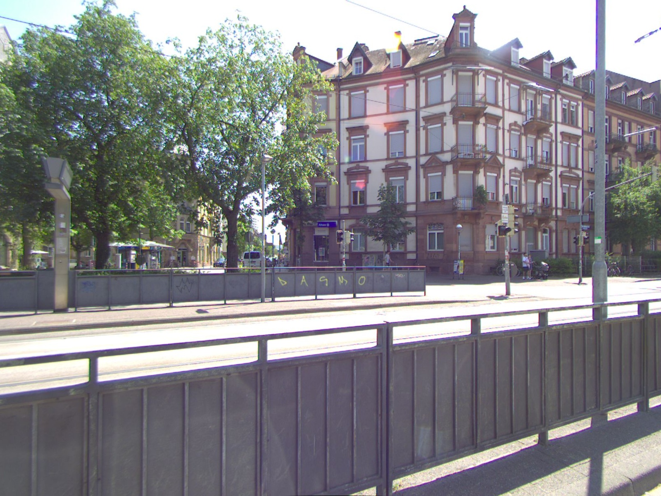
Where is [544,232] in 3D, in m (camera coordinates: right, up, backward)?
(18.59, 1.27, -34.99)

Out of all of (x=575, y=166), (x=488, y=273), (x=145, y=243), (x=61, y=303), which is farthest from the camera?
(x=145, y=243)

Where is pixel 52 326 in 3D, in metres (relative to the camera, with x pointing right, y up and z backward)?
(-5.37, -1.47, -7.97)

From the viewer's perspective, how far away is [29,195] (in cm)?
1592

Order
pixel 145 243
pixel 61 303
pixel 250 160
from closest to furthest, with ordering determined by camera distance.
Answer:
pixel 61 303 < pixel 250 160 < pixel 145 243

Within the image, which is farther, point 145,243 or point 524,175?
point 145,243

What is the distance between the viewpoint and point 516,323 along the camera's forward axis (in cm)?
873

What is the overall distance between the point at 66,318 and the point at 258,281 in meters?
4.84

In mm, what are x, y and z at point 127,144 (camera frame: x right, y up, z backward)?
(-7905, 3875, -16078)

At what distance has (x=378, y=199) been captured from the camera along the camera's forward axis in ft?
110

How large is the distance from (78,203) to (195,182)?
4892 millimetres

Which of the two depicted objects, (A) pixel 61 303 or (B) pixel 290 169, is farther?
(B) pixel 290 169

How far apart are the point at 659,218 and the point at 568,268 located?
8923mm

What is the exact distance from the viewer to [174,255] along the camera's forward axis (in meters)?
64.5

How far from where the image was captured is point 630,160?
1638 inches

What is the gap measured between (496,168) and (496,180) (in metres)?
0.92

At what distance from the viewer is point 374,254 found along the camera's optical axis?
32977 millimetres

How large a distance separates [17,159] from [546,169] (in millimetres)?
34992

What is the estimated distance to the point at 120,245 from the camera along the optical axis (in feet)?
150

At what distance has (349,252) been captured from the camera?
113 feet

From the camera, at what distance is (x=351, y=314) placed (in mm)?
9978

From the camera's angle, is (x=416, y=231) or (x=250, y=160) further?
(x=416, y=231)

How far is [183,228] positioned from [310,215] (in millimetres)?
40127
